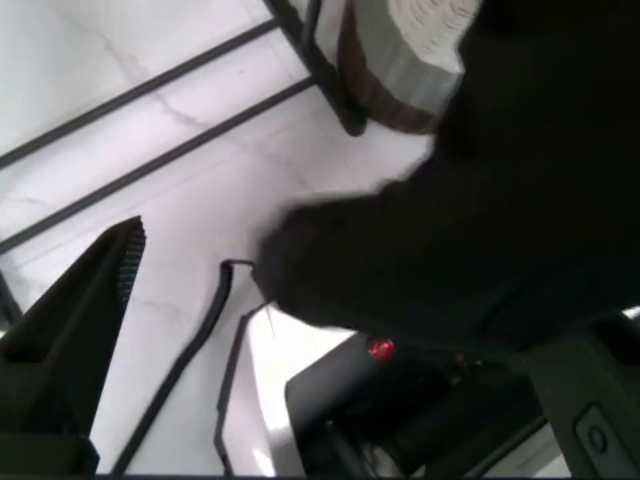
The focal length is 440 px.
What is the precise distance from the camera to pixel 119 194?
739mm

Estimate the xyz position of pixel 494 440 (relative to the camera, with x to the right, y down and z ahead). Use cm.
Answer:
(12.3, 14.3, 32.2)

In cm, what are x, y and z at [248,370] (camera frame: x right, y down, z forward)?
(-8.7, 15.7, 51.7)

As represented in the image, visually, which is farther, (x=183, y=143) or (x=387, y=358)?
(x=183, y=143)

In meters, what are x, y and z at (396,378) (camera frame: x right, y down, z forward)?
(0.093, 0.170, 0.548)

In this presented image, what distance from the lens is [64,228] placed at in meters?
0.711

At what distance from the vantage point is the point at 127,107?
770mm

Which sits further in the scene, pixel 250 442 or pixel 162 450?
pixel 162 450

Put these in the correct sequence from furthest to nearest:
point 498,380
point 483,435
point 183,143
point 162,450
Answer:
point 183,143, point 162,450, point 498,380, point 483,435

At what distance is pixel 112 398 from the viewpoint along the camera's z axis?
2.227 ft

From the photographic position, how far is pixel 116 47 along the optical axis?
78.7 centimetres

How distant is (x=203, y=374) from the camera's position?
71.5cm

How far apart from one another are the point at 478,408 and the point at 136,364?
1.769 feet

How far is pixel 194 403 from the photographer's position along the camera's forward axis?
706 millimetres

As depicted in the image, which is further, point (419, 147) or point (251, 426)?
point (419, 147)

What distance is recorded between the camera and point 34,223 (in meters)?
0.705

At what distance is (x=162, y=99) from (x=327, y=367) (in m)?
0.573

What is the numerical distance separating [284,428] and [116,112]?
61.9 cm

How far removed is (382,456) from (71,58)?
0.834 meters

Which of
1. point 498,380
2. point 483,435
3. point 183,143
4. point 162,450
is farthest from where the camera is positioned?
point 183,143

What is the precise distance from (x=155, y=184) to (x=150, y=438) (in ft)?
1.406

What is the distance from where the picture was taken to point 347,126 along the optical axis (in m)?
0.819

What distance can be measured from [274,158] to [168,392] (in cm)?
44.7
